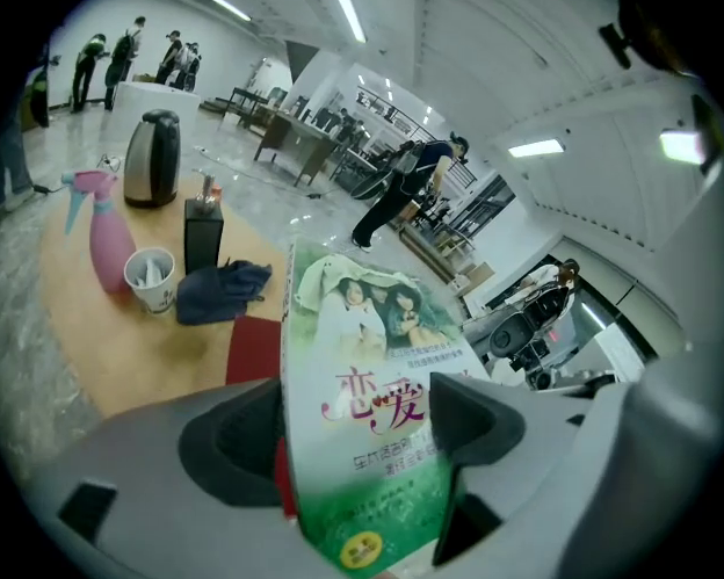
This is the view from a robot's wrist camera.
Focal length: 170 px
Query: Farther one, the point at 265,178 or the point at 501,297? Answer in JSON.
Result: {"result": "point at 501,297"}
Query: In terms of distance to the camera, which is greater: the point at 402,172 or the point at 497,252? Answer in JSON.
Result: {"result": "point at 497,252"}
Query: How far into the scene is the point at 212,222, counting from the camera? Measure in meters. Answer in JSON.
Result: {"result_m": 0.21}
Query: How far from the point at 212,222 is the point at 497,252? Measure in meters. Answer in JSON.
Result: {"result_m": 5.04}
